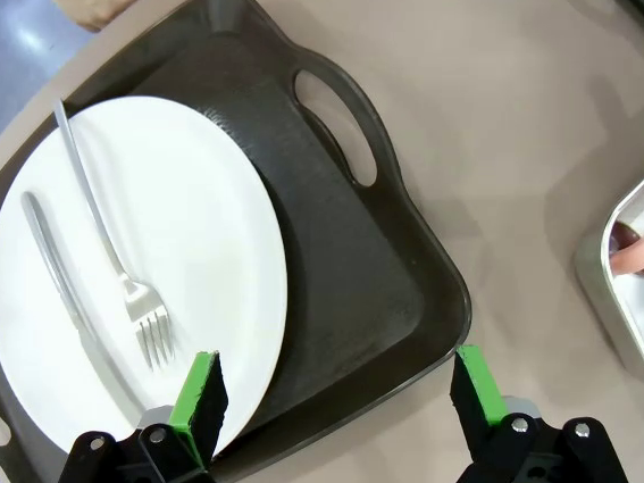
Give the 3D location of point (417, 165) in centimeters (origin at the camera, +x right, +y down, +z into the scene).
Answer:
(5.8, -4.7, 24.4)

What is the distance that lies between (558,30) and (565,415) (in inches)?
10.56

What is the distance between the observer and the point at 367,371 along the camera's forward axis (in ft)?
0.755

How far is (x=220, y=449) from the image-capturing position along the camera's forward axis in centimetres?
22.6

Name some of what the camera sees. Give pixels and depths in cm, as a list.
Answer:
- fork [139, 307]: 24.7 cm

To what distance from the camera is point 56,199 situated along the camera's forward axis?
264mm

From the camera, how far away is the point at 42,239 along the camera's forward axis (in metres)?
0.260

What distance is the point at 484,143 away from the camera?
240 mm

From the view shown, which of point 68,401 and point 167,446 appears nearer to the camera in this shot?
point 167,446

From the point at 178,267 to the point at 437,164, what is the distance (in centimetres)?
17.1

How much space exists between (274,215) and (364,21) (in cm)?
15.5

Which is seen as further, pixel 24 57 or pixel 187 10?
pixel 24 57

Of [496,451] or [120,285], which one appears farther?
[120,285]

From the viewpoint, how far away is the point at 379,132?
241mm

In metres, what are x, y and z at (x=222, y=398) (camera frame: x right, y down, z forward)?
(-0.034, 0.053, 0.130)

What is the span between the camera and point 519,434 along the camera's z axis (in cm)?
8.4

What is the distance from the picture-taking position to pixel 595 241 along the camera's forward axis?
18.6 cm

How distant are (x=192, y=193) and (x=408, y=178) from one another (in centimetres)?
13.1
